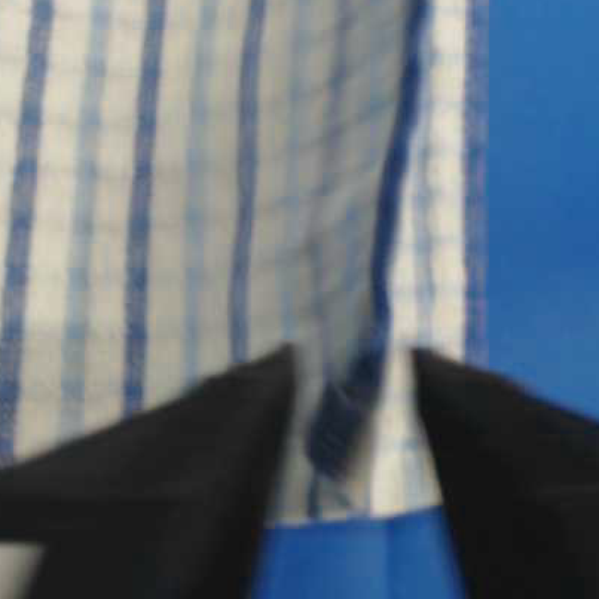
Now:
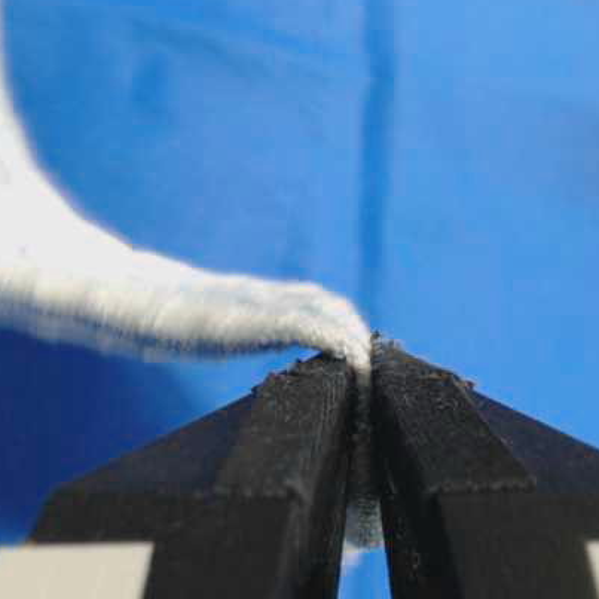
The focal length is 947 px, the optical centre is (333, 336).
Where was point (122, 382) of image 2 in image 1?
out of view
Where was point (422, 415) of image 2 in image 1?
on the gripper
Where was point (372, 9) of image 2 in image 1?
out of view
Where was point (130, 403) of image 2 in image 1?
out of view
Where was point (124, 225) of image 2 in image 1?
out of view
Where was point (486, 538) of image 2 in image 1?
on the gripper
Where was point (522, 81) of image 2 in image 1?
out of view
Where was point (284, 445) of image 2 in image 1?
on the gripper
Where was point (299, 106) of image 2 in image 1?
out of view
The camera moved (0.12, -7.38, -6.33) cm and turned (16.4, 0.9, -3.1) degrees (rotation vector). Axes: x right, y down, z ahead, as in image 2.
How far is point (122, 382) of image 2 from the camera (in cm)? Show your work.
Same point in image 1: out of view, so can't triangulate
Depth ≈ 34.1 cm
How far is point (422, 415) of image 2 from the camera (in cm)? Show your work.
Same point in image 1: it moves with the camera, so can't triangulate
Depth ≈ 10.8 cm
